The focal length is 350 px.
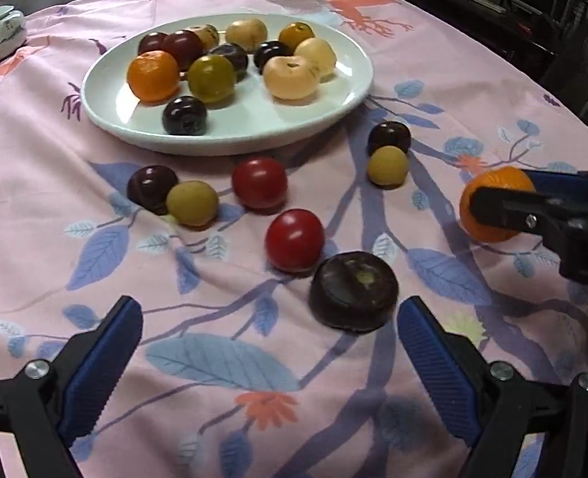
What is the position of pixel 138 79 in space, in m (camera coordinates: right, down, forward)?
(-0.124, -0.127, 0.237)

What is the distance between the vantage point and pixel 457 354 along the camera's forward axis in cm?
8.3

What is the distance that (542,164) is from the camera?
0.242m

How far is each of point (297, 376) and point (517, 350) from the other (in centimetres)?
10.6

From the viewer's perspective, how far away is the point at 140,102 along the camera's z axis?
0.260 meters

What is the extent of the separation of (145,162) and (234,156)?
0.213 ft

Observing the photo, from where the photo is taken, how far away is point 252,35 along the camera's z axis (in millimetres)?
306

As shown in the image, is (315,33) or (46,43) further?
(46,43)

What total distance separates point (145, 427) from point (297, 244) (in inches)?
4.27

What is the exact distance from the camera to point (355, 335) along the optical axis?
0.158m

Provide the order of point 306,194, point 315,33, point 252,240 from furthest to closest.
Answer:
point 315,33 → point 306,194 → point 252,240

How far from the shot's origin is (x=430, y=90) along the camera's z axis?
29.8cm

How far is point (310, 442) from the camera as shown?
0.121 meters

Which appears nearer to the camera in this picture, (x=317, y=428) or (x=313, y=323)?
(x=317, y=428)

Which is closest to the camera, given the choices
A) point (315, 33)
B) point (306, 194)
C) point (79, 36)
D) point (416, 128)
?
point (306, 194)

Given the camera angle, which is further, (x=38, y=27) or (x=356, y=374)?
(x=38, y=27)

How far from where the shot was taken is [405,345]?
0.111 m

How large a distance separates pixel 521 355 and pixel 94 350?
170 millimetres

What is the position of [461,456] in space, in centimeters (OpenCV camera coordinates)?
(7.0, 9.2, 11.1)

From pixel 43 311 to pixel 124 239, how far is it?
0.216 feet

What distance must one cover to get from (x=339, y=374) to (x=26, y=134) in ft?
1.060

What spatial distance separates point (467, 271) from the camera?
185 mm

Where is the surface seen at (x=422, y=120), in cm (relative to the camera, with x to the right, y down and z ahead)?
(11.2, -9.8, 27.1)
